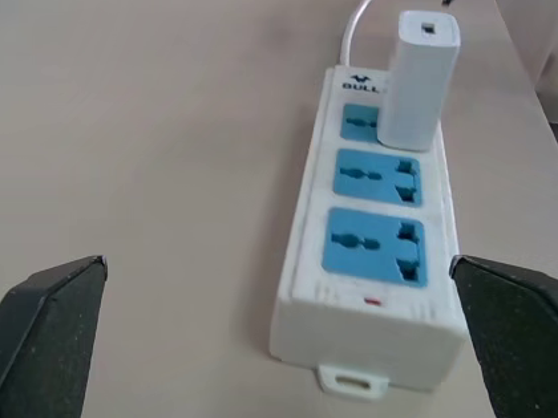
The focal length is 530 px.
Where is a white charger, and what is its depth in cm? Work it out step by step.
Position in the image: (421, 81)
Endpoints: (405, 149), (434, 11)
Size in pixels = √((434 - 405)² + (149 - 11)²) = 141 px
Physical size ≈ 5.5 cm
Depth = focal length × physical size / size in pixels = 530 × 5.5 / 141 = 20.7 cm
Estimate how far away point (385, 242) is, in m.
0.177
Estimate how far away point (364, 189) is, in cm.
19.9
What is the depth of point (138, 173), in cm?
24.8
